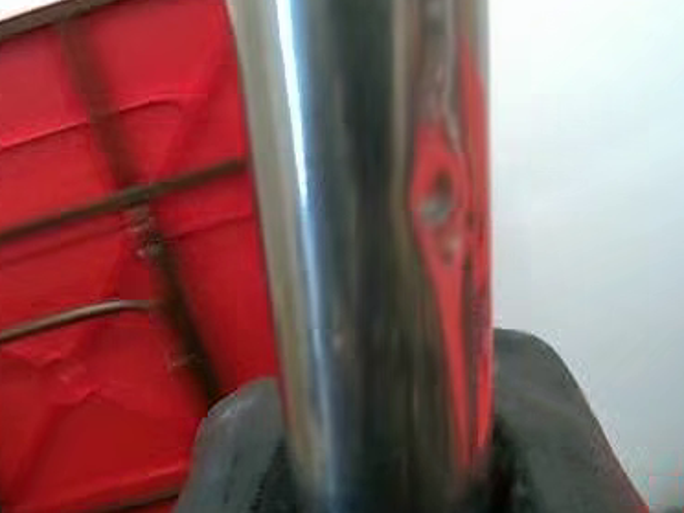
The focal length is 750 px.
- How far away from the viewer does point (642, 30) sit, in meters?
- 0.933 m
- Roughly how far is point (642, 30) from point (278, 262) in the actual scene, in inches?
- 38.6 in
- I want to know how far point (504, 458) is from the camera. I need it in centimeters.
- 6.8 cm
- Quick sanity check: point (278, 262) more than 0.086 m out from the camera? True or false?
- false
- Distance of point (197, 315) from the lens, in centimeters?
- 92.4 cm
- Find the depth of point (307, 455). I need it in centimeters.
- 6.3 cm
